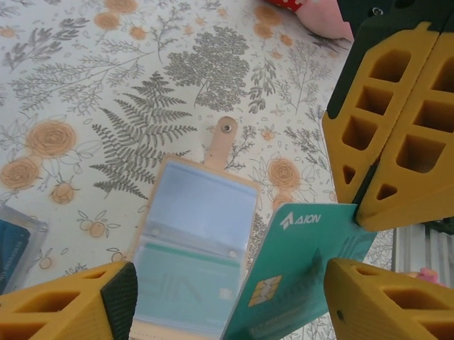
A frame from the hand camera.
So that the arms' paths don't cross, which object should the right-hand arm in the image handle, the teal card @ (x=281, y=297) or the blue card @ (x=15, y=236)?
the teal card
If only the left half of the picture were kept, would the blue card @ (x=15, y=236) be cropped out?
no
